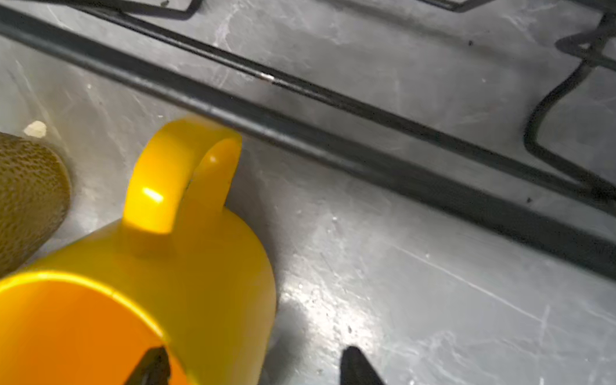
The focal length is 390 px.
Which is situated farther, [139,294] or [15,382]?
[15,382]

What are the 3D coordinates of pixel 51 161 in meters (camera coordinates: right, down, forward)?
(-0.124, -0.014, 0.174)

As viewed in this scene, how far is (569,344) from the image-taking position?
0.185m

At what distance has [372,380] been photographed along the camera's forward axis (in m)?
0.087

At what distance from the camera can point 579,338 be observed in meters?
0.185

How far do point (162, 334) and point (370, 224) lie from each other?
0.367 ft

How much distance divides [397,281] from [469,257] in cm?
3.1

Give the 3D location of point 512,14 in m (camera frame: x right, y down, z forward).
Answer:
(0.079, -0.067, 0.161)

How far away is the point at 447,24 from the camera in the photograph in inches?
6.42

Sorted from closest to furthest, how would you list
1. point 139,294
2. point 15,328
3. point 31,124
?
point 139,294 → point 15,328 → point 31,124

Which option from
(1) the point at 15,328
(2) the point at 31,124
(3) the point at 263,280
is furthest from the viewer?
(2) the point at 31,124

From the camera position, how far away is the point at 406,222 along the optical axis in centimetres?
18.0

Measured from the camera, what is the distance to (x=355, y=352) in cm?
9.8

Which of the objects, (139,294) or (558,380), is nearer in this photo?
(139,294)

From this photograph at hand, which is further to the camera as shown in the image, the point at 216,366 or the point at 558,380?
the point at 558,380

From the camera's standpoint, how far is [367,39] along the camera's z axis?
166 millimetres

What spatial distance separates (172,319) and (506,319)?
0.147m

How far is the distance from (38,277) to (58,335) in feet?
0.179

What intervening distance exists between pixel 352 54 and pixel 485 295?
0.362 ft

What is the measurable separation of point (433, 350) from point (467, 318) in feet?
0.064

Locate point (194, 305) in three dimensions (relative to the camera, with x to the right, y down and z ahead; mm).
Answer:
(-30, 27, 103)

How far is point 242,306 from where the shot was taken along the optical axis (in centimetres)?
13.0

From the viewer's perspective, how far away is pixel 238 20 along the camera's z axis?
0.166 metres
